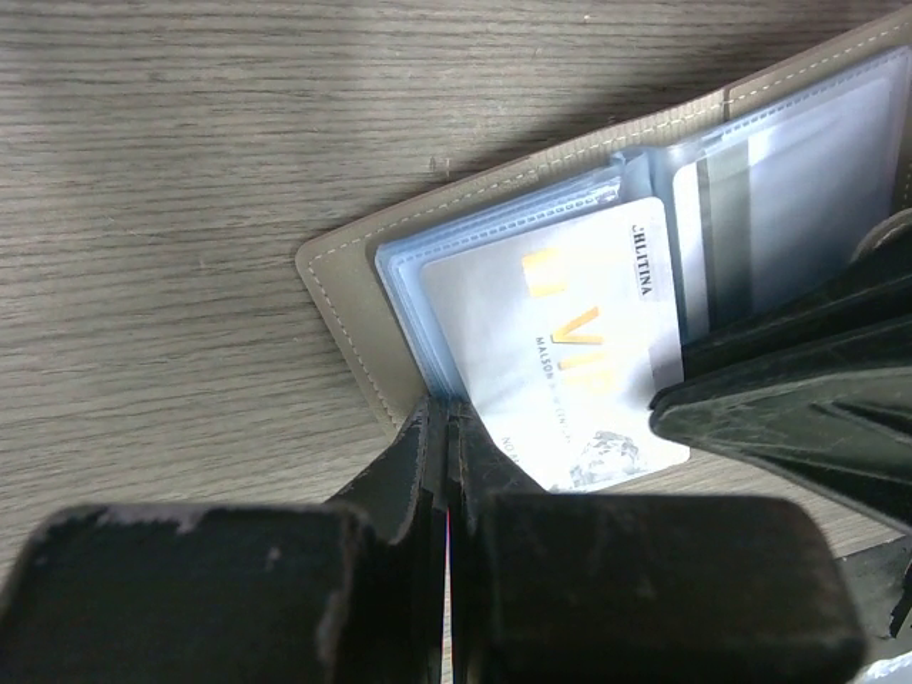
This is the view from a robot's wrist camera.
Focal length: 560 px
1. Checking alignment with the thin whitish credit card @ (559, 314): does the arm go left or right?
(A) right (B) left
A
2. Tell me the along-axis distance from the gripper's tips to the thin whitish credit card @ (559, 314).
0.7 cm.
